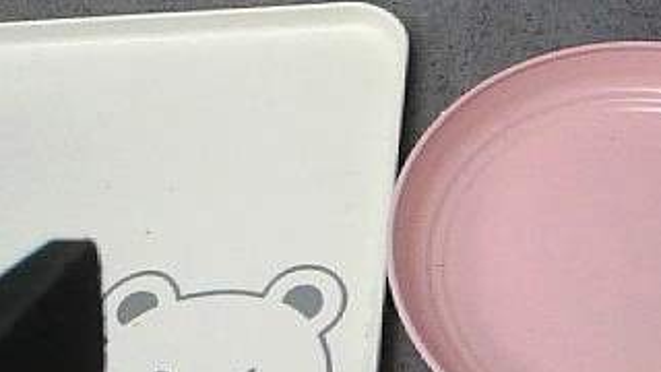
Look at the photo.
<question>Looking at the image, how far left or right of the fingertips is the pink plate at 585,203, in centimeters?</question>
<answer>right by 7.0</answer>
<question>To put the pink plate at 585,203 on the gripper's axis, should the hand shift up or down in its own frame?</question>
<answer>down</answer>
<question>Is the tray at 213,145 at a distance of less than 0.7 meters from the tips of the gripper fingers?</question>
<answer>yes</answer>
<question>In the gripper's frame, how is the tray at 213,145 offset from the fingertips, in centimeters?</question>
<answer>left by 9.7, down by 14.0 and forward by 33.7</answer>
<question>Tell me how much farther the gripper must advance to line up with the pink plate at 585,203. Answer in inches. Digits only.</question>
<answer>10.9</answer>
